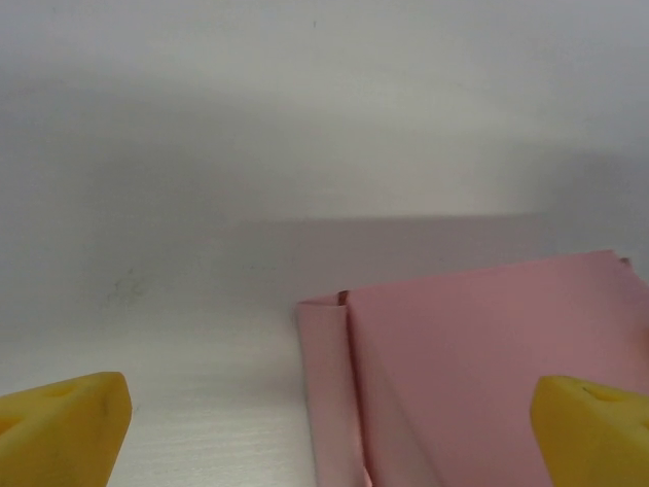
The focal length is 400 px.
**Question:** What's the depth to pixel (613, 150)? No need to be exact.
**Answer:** 26 cm

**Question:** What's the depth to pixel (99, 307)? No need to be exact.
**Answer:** 14 cm

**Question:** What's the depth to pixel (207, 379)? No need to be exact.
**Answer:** 15 cm

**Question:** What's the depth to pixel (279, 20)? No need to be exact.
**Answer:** 18 cm

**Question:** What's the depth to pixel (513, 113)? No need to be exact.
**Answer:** 23 cm

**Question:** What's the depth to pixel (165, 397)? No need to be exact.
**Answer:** 14 cm

